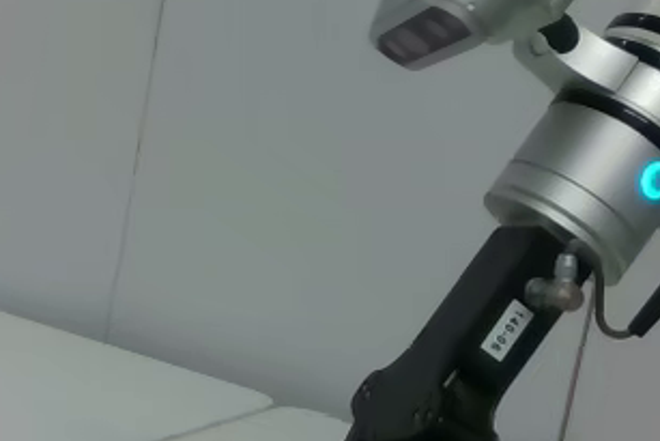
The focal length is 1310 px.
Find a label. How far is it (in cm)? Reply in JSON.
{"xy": [517, 317], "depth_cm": 51.7}
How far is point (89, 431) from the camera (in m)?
0.780
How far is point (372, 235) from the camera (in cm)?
92.0
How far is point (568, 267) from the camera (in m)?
0.514
